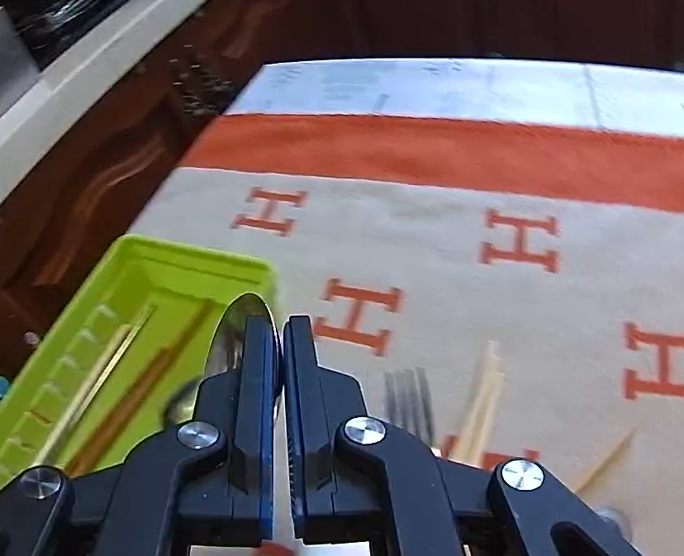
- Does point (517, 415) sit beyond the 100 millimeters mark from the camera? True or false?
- True.
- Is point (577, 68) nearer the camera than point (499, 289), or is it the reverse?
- Point (499, 289).
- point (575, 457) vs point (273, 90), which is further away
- Point (273, 90).
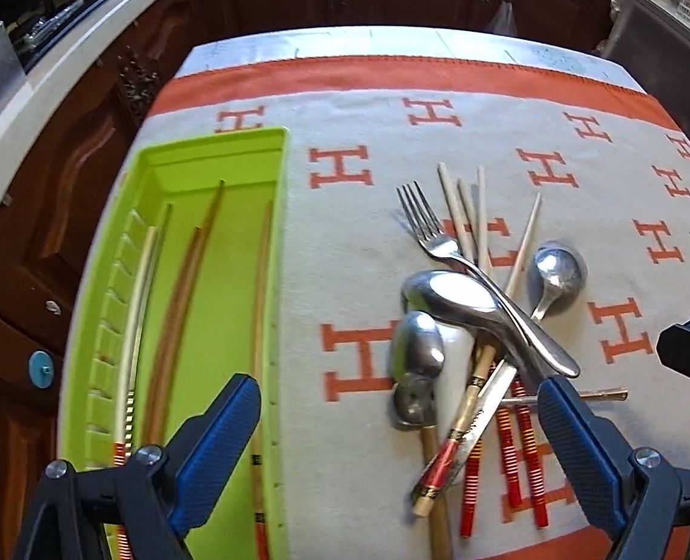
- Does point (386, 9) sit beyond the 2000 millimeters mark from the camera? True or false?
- False.
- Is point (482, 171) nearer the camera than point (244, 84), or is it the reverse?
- Point (482, 171).
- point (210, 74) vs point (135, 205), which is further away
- Point (210, 74).
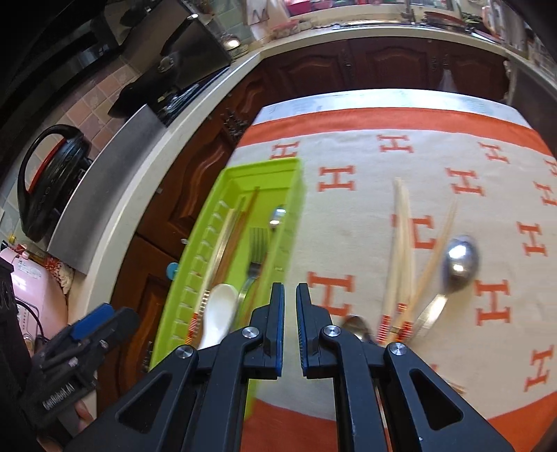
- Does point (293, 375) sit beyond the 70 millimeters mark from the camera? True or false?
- True.
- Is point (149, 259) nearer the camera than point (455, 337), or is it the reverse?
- Point (455, 337).
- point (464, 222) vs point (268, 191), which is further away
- Point (268, 191).
